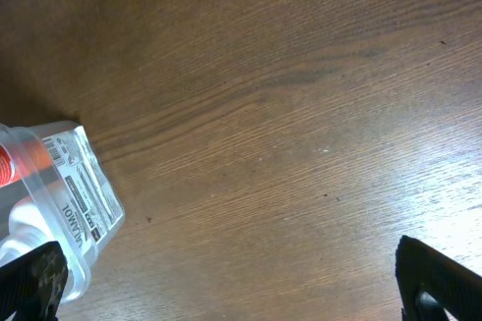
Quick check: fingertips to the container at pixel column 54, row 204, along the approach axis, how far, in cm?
Approx. 10.8 centimetres.
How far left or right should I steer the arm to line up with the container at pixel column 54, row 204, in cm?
11.3 centimetres left.
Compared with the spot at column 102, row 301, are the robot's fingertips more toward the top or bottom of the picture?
Top.
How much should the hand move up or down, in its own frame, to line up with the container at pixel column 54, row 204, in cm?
5.8 centimetres down.
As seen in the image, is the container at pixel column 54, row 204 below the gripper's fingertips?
No.
